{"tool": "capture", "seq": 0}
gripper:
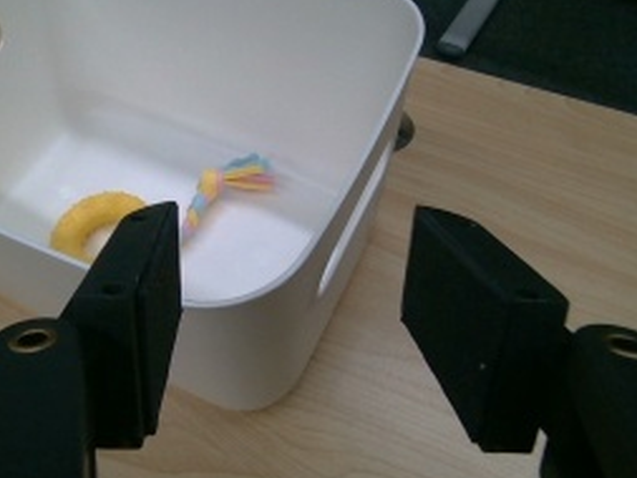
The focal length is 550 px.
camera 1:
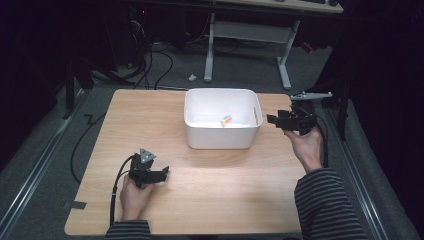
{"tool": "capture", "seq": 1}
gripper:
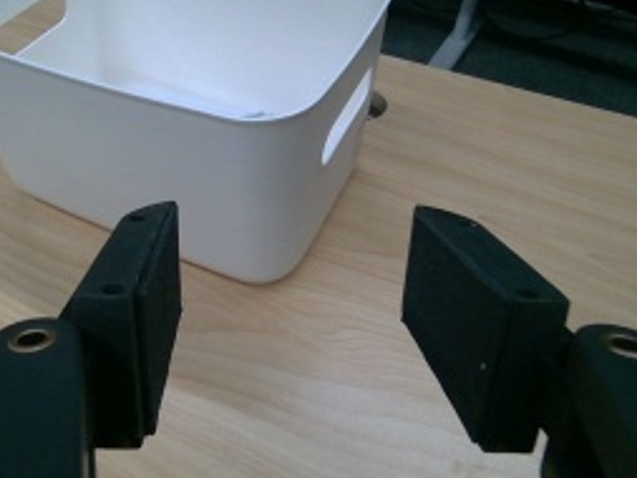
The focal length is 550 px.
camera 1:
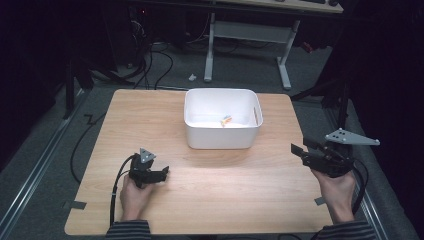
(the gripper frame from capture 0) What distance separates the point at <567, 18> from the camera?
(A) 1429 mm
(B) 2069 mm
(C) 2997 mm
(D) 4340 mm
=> A
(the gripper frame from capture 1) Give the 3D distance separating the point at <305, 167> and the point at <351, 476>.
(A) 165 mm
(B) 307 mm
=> A
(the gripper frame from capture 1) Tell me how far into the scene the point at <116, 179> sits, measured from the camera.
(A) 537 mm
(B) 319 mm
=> B
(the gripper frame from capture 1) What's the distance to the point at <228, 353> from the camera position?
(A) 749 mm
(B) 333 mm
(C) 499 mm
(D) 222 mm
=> B
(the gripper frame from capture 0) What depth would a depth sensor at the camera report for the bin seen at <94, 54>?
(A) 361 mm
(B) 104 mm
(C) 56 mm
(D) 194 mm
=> A
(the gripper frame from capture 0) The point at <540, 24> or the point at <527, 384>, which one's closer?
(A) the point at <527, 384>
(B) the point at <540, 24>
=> A
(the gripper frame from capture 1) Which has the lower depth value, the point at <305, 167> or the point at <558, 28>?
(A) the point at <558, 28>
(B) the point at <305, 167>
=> B
